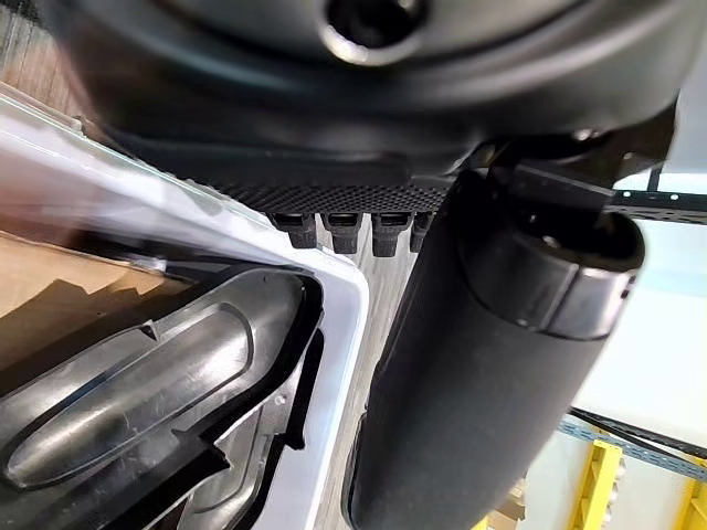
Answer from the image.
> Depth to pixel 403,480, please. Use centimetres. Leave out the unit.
8.2
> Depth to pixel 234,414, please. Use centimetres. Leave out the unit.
29.2
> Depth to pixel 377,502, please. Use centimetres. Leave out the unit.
8.9
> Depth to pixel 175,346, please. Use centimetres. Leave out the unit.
24.4
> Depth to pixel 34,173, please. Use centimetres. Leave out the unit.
14.1
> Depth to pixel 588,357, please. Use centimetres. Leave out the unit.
6.2
